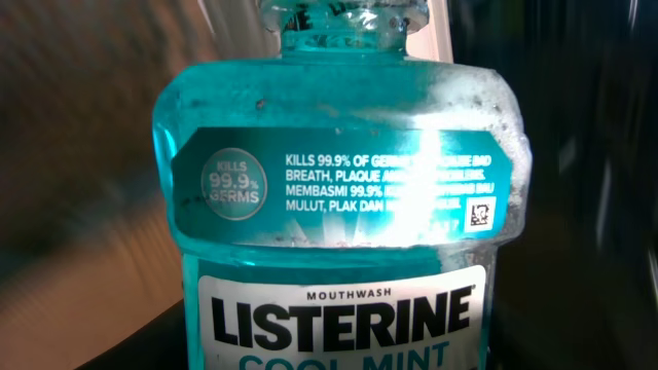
Input: Is the surface at (152, 143) more in the foreground than the surface at (107, 300)?
Output: No.
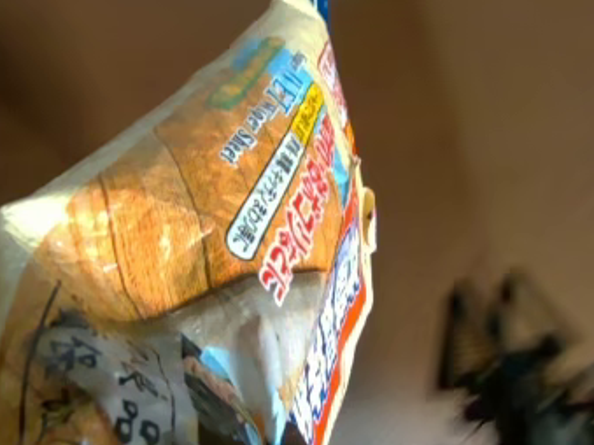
Input: Is the surface at (121, 120) more in the foreground than the surface at (391, 419)?
Output: Yes.
